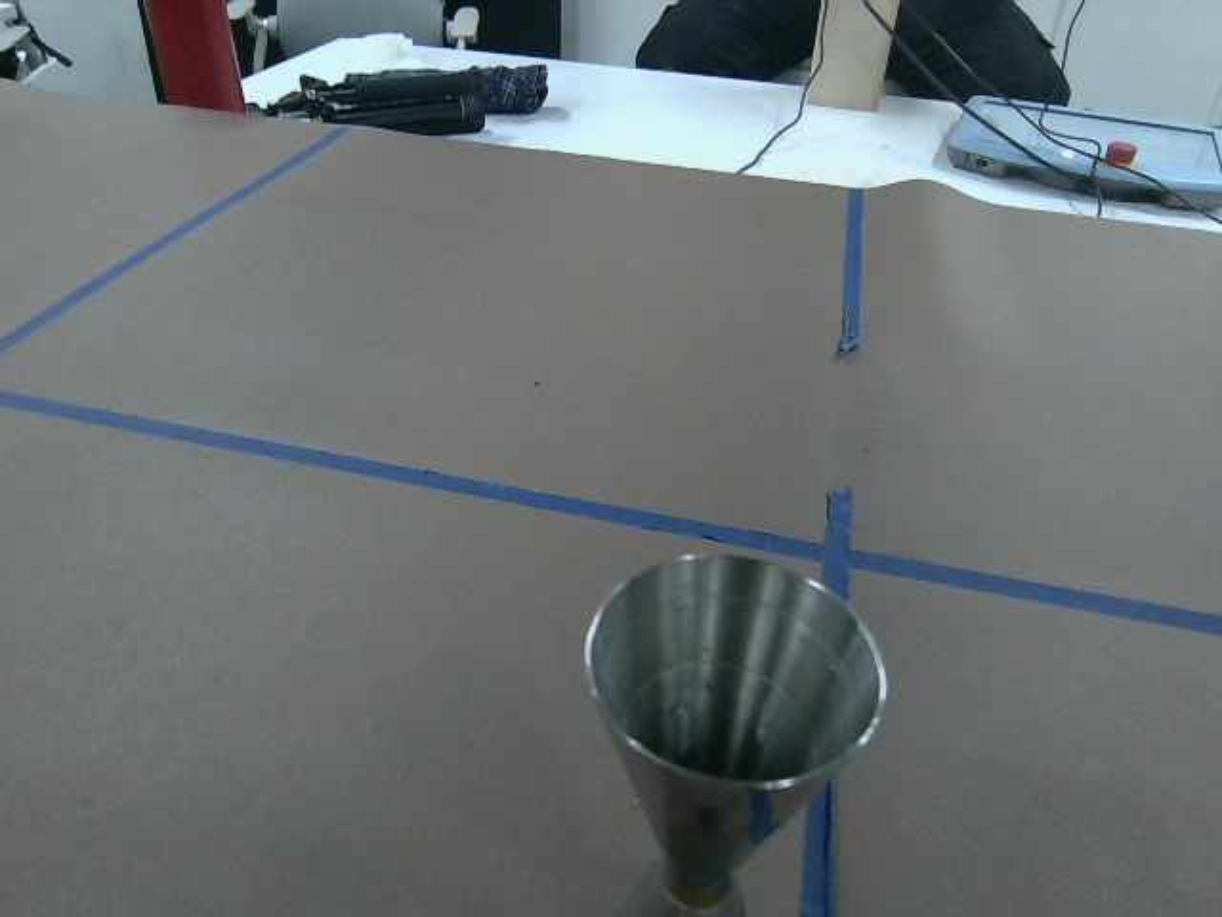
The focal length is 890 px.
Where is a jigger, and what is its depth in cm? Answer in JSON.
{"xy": [736, 677], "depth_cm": 16.5}
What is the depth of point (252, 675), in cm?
28.0
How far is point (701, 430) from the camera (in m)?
0.395
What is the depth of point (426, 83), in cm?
98.5
